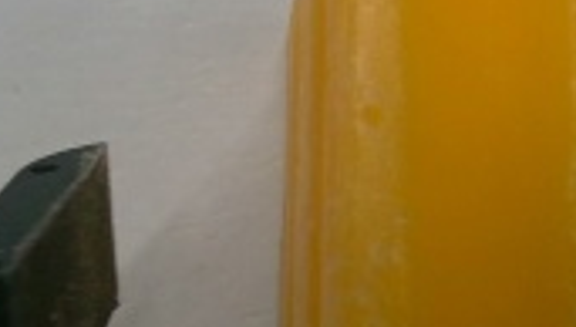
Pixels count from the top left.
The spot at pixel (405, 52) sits 0.072 metres from the camera.
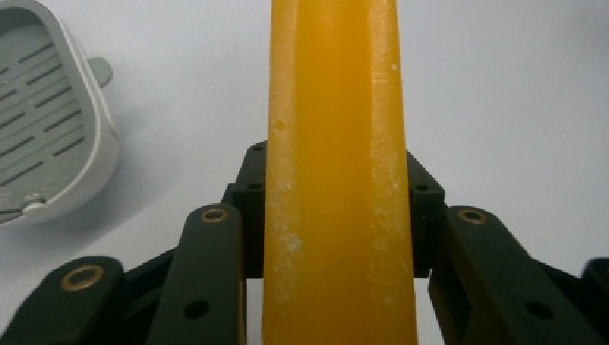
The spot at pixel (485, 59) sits 0.279 metres from the camera.
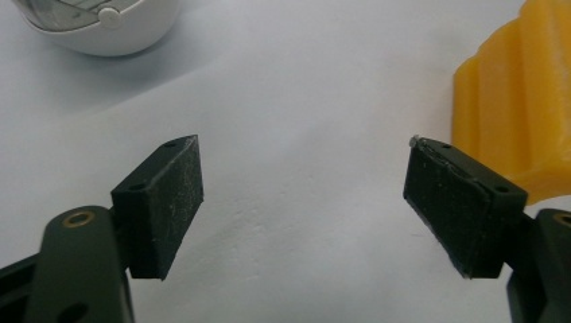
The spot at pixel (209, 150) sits 0.170 metres from the camera.
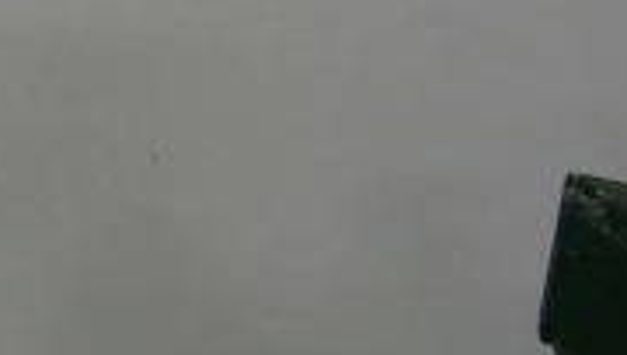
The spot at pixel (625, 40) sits 0.189 metres from the camera.
